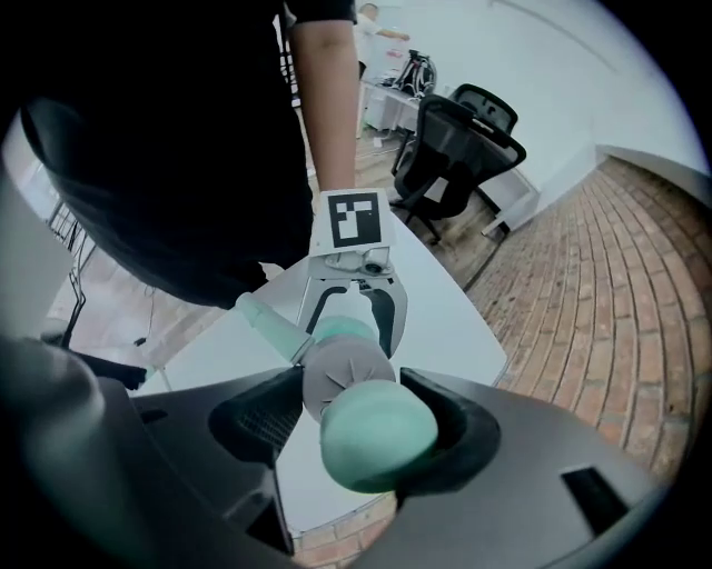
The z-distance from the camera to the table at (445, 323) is 39.0 cm.
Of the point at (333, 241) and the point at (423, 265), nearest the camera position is the point at (333, 241).
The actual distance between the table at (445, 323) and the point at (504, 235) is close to 197.8 cm.
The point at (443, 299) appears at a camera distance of 40.7 cm.
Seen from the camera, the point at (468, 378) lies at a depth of 35.2 cm.
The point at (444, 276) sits 42.8 cm from the camera.
